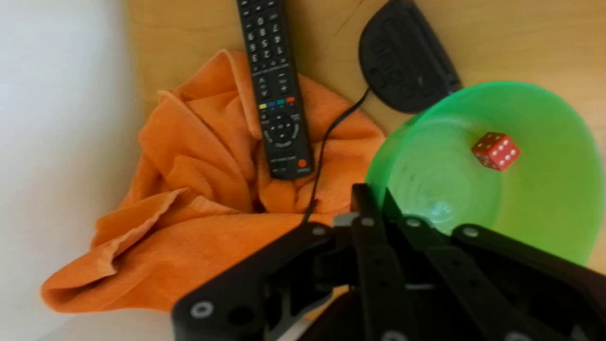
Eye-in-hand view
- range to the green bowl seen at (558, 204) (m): 0.184
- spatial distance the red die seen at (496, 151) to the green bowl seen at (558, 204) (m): 0.041
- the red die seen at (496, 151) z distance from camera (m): 0.194
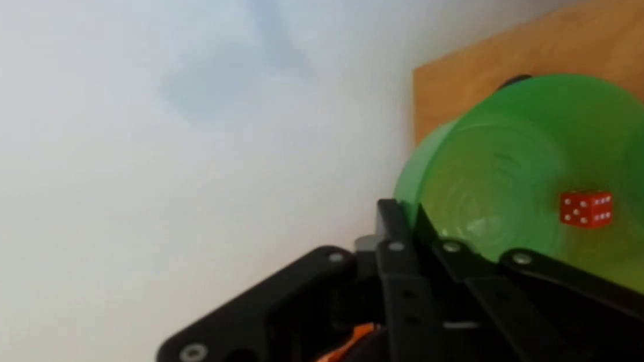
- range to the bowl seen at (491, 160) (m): 0.208
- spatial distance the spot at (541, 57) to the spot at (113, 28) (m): 0.496
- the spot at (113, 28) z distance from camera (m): 0.543
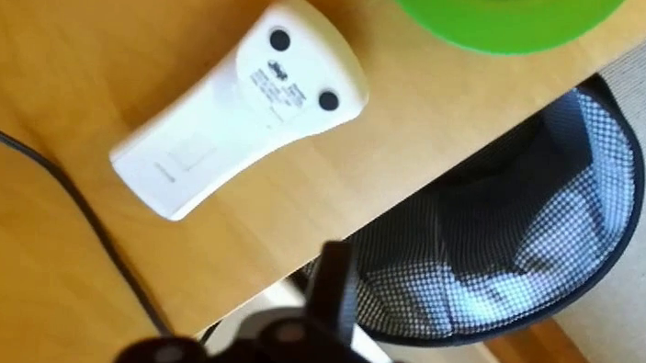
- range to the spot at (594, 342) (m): 1.348
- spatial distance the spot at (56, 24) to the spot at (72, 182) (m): 0.085
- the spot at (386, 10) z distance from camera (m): 0.324
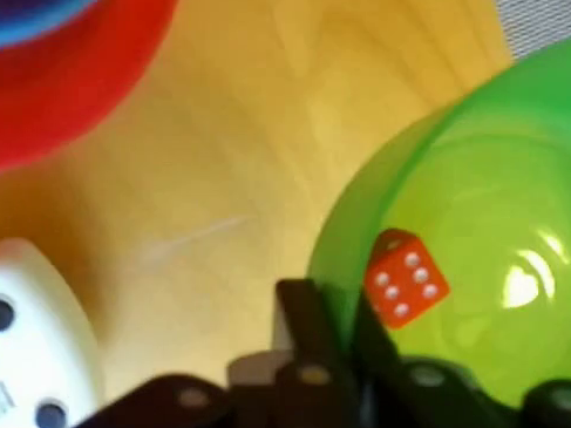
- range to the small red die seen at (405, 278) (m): 0.201
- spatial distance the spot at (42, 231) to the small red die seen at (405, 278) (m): 0.119
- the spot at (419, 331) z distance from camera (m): 0.218
